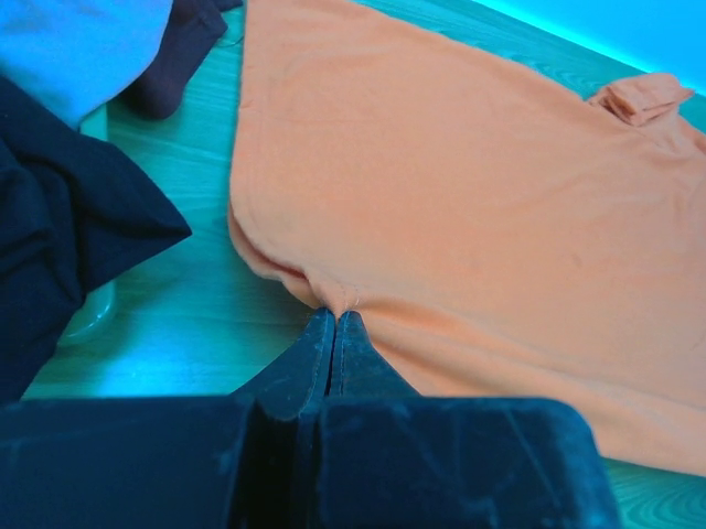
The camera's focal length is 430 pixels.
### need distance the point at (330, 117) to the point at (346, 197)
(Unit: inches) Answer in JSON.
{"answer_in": 2.8}

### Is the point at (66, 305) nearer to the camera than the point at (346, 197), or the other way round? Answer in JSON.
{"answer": "point at (66, 305)"}

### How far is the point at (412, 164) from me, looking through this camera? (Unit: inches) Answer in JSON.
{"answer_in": 14.4}

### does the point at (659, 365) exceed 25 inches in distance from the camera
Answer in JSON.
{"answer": false}

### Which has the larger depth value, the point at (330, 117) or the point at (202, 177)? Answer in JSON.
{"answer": "point at (330, 117)"}

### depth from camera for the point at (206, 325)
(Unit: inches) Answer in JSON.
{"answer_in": 10.4}

